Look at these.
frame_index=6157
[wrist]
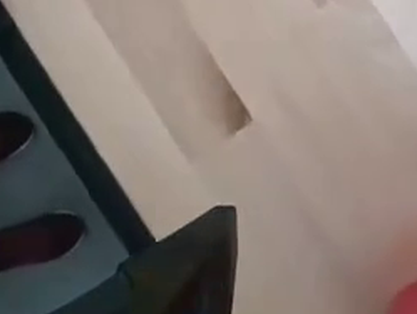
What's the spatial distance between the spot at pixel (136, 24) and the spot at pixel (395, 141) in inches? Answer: 6.6 inches
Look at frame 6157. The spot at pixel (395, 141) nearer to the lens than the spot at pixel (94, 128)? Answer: yes
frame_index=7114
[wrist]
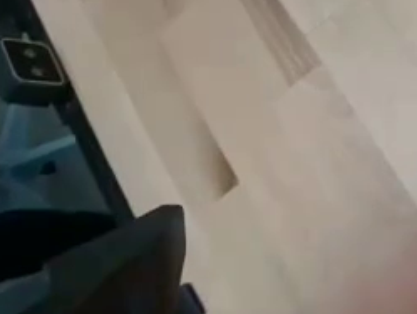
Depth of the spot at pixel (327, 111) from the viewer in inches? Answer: 13.2 inches
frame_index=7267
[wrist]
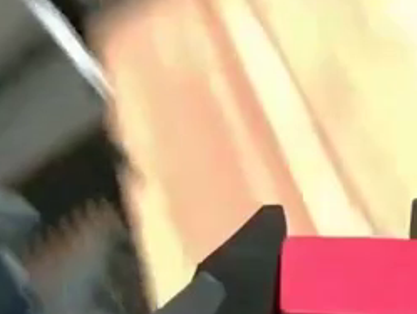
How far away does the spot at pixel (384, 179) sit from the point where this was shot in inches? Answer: 18.0 inches
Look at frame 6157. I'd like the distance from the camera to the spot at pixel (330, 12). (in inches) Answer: 11.7 inches
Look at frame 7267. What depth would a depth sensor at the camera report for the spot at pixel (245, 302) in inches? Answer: 2.6 inches
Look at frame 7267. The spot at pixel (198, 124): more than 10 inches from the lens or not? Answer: yes
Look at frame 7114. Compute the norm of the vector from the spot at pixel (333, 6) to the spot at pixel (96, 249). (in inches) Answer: 11.4 inches
